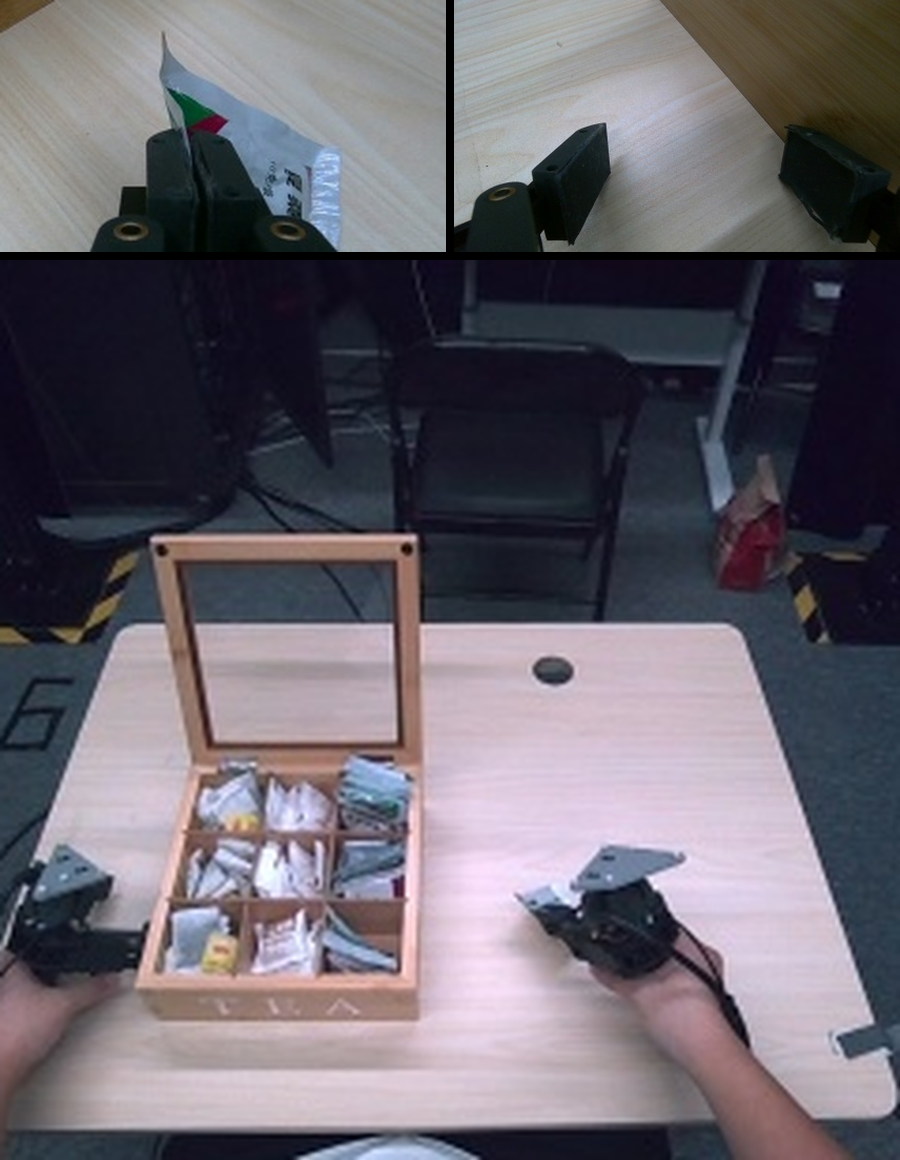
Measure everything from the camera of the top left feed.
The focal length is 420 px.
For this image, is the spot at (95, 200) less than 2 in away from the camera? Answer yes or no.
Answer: no
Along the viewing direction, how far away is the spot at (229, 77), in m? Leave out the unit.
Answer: 0.17
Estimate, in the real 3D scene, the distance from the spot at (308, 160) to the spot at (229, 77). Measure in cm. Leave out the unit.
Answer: 5
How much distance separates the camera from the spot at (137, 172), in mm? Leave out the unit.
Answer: 142
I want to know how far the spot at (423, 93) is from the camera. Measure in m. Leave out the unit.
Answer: 0.17
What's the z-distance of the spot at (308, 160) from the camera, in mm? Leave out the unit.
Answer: 133
